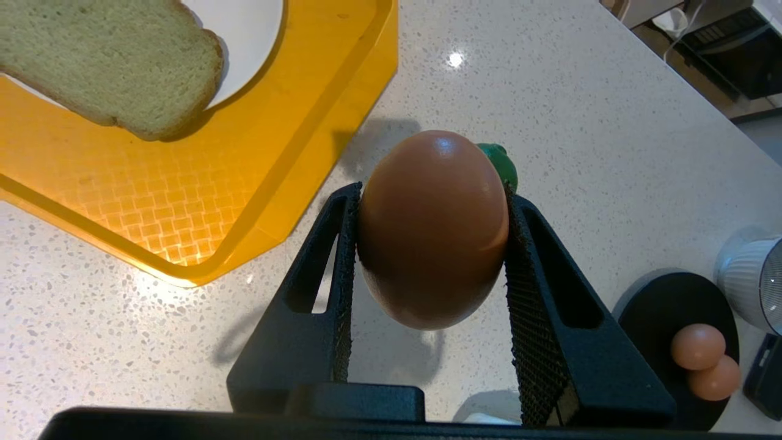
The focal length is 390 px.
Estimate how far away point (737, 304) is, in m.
0.452
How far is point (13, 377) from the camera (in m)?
0.264
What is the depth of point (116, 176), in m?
0.279
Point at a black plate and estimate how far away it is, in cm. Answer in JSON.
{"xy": [680, 300], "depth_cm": 44.2}
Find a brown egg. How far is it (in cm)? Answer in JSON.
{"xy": [432, 211], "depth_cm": 9.4}
